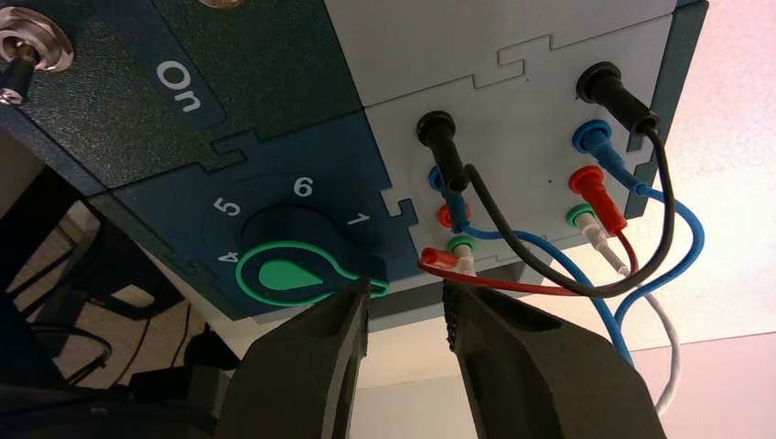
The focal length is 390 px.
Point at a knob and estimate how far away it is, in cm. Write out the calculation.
Position in the image: (292, 273)
Endpoints: (238, 262), (358, 246)
Size in pixels = √((358 − 238)² + (262 − 246)²) = 121 px
True size ≈ 5.2 cm
Depth = focal length × true size / size in pixels = 390 × 5.2 / 121 = 16.8 cm
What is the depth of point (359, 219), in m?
0.173
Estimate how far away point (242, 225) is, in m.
0.168
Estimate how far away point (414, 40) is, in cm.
11.9
